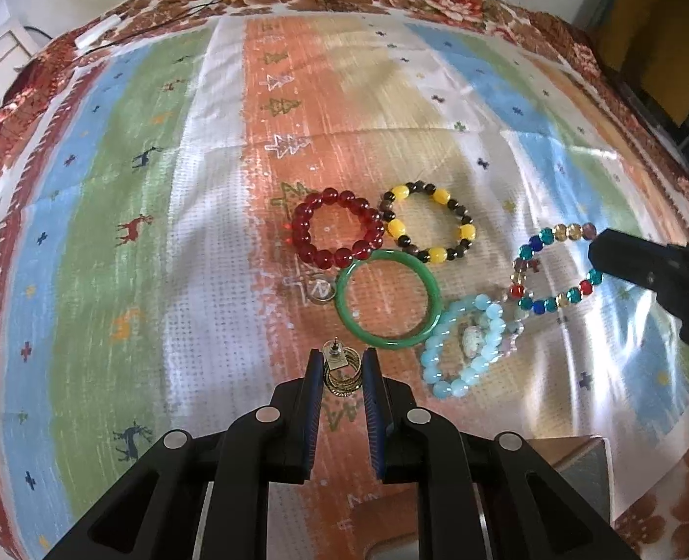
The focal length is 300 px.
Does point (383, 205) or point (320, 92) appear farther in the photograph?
point (320, 92)

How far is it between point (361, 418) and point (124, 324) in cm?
17.3

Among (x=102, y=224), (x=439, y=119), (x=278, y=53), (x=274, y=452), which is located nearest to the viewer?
(x=274, y=452)

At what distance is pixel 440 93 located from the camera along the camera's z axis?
12.67 inches

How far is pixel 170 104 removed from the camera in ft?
0.89

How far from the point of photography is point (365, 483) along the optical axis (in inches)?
5.91

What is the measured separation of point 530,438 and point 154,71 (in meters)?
0.62

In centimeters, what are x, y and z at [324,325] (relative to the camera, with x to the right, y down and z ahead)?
(-1.2, 2.9, 19.1)

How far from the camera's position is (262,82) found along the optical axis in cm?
29.8

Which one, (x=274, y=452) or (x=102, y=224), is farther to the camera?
(x=102, y=224)

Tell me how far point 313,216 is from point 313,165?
5.4 centimetres

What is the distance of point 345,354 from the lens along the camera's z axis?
12.9cm

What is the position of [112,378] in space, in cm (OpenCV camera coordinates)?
(-15.7, 6.6, 15.1)

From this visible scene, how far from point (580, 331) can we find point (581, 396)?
0.06m

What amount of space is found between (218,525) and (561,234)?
18.2 centimetres

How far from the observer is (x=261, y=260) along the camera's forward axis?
20.2 centimetres

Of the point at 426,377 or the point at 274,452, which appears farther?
the point at 426,377

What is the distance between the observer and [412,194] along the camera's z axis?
0.24 meters

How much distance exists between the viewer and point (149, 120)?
0.26 m

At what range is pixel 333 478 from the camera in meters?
0.15

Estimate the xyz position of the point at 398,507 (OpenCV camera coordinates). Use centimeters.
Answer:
(3.4, 13.9, 14.4)

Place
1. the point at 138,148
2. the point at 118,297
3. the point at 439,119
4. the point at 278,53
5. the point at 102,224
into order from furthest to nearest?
the point at 278,53
the point at 439,119
the point at 138,148
the point at 102,224
the point at 118,297

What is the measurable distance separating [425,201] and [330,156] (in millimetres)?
92
